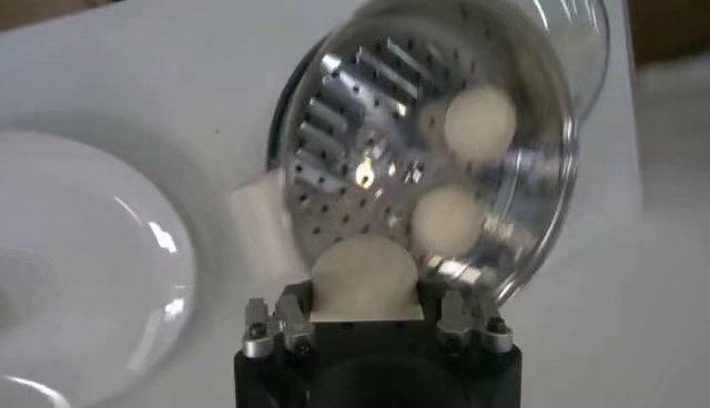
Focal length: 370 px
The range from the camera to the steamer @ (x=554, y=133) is 34.4 cm.
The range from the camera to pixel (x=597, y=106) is 60.3 cm.
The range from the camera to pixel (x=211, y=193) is 45.3 cm.
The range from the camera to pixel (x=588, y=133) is 60.9 cm.
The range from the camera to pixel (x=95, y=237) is 41.3 cm.
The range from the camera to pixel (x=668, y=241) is 67.4 cm.
